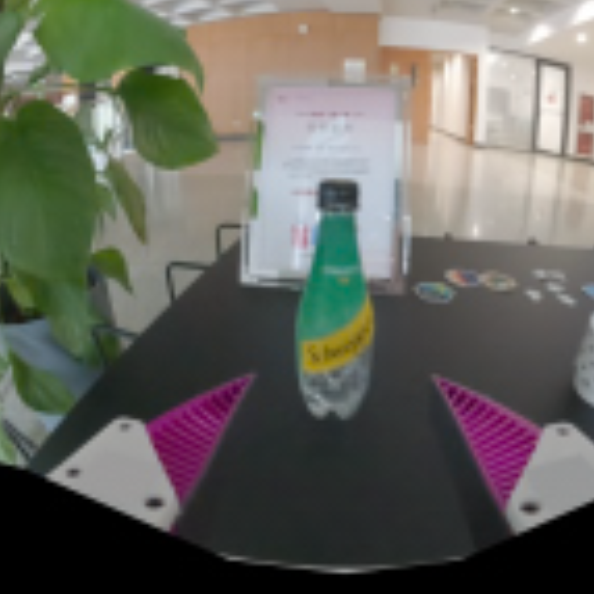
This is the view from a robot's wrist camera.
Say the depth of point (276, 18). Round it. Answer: 6.0 meters
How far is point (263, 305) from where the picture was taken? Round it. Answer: 0.5 meters
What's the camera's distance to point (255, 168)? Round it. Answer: 0.5 meters
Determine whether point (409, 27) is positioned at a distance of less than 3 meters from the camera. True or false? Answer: false
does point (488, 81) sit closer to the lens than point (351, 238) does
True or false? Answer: false
